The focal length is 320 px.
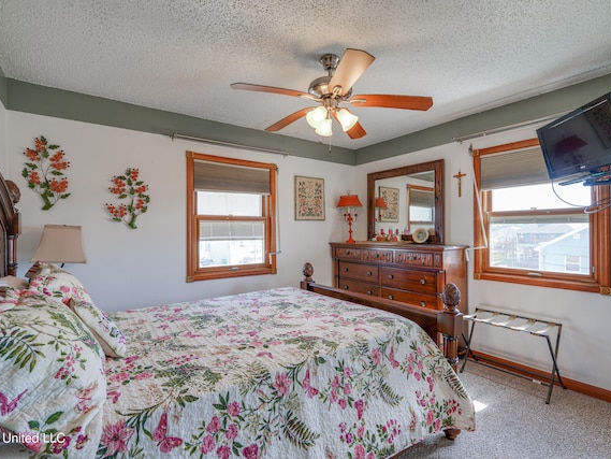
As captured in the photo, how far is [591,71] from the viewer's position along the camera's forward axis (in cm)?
230

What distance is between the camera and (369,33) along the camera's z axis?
1899 millimetres

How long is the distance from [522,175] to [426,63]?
1.42 metres

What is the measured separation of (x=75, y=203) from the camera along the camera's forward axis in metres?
2.74

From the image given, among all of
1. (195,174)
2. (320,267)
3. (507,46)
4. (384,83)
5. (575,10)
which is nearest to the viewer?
(575,10)

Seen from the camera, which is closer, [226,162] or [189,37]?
[189,37]

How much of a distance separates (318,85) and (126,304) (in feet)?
8.21

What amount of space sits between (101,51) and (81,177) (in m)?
1.11

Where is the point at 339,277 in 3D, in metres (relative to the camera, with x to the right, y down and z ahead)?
(0.45, 0.63, 4.16)

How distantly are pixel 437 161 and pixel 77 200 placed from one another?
3.49 m

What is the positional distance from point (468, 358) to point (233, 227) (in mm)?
2823

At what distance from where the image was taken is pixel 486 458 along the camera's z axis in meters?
1.77

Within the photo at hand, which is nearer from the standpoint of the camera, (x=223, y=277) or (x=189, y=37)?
(x=189, y=37)

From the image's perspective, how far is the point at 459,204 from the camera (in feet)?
10.9

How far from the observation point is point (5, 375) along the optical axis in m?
0.84

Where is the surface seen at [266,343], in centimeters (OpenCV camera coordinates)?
(-20, 58, 164)

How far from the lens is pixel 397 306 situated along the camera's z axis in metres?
2.12

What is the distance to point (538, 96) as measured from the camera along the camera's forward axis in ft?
8.83

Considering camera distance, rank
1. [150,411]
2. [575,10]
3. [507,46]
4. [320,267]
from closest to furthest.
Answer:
[150,411]
[575,10]
[507,46]
[320,267]

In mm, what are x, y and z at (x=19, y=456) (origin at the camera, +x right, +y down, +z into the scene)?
(-759, 604, 872)

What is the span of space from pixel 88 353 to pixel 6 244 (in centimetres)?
141

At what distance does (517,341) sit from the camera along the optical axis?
2.87m

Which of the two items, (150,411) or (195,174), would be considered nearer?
(150,411)
